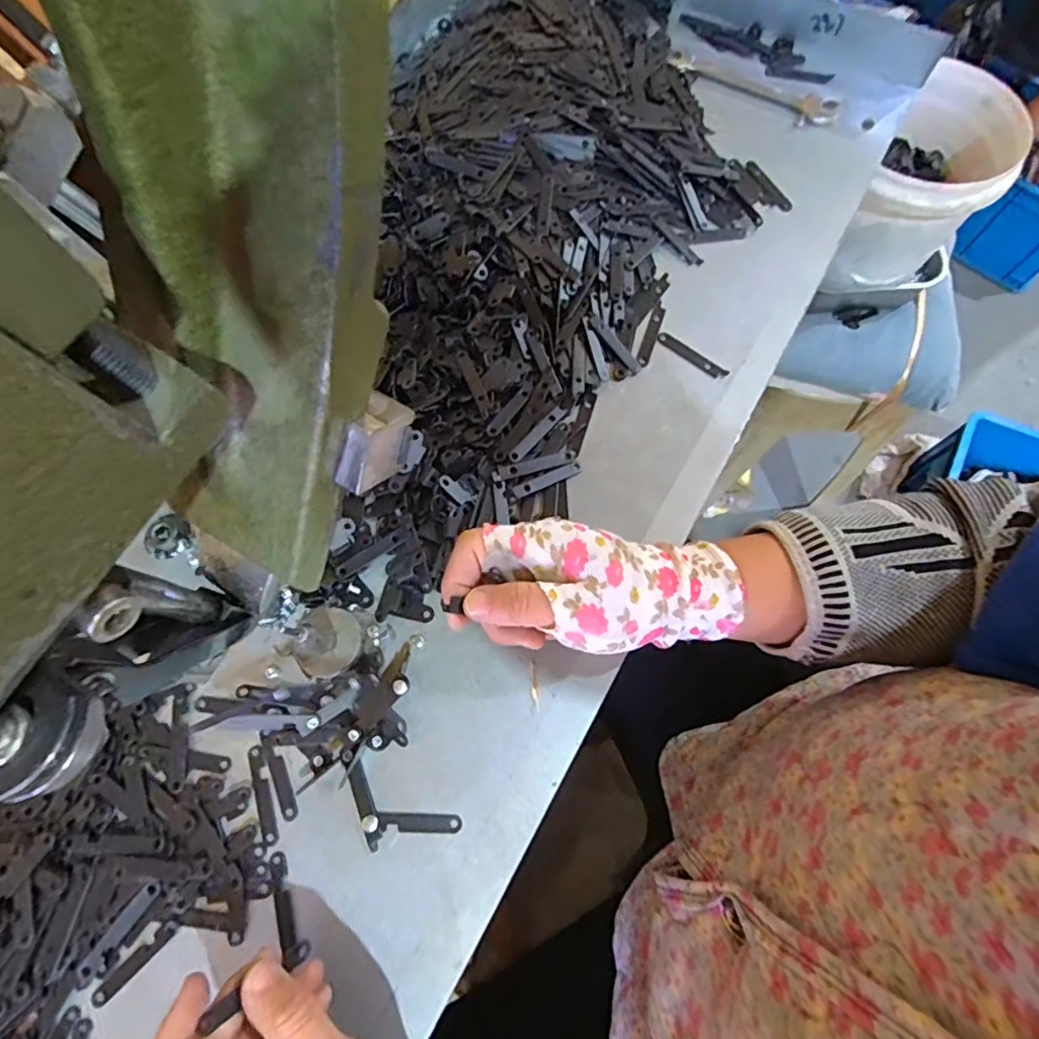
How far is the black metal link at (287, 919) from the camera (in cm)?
29.2
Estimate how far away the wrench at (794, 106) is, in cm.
45.7
